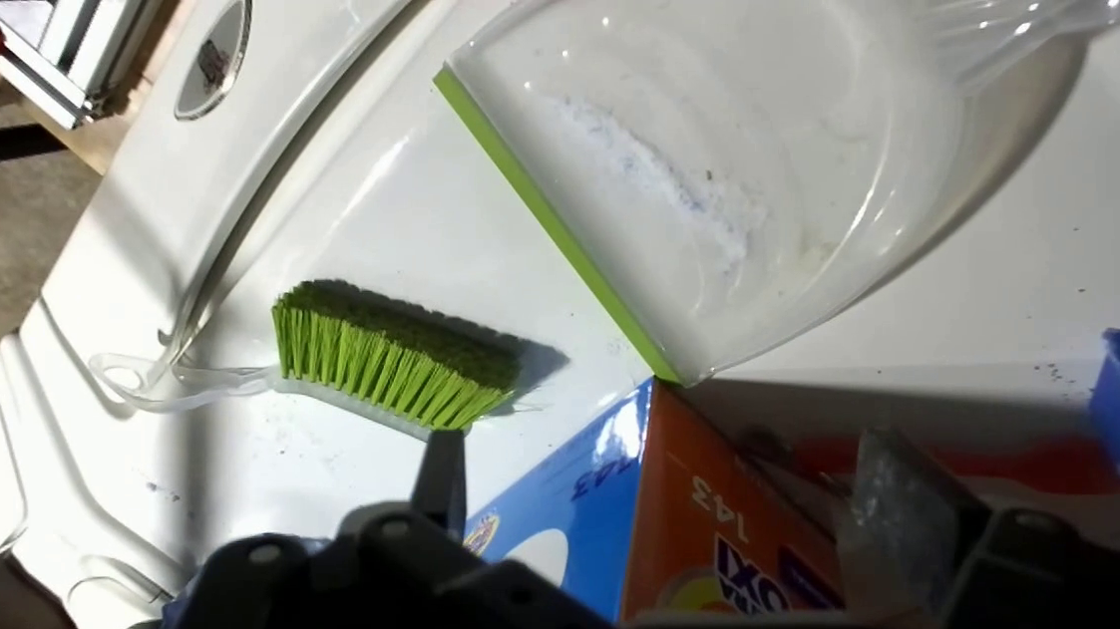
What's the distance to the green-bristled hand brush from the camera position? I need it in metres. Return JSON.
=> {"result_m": 0.404}
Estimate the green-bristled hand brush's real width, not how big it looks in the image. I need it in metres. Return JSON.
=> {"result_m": 0.061}
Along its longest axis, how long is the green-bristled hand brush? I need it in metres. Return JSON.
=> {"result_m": 0.139}
